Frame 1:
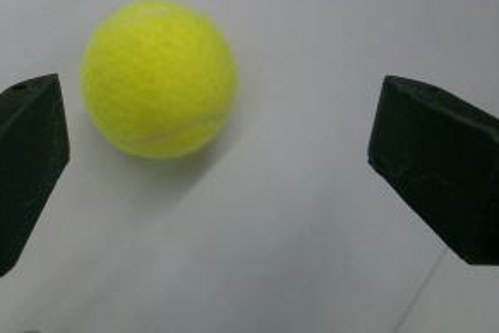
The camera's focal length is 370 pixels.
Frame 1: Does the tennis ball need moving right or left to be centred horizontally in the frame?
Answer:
right
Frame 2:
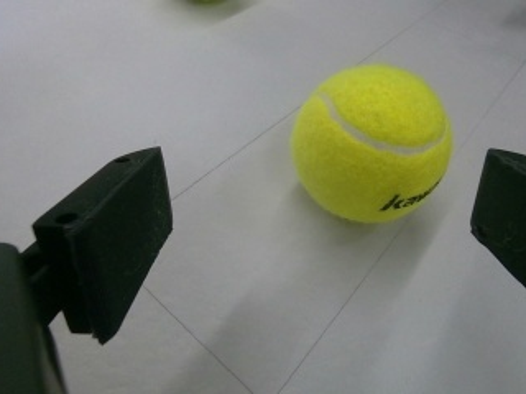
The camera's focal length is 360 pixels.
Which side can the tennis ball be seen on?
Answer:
right
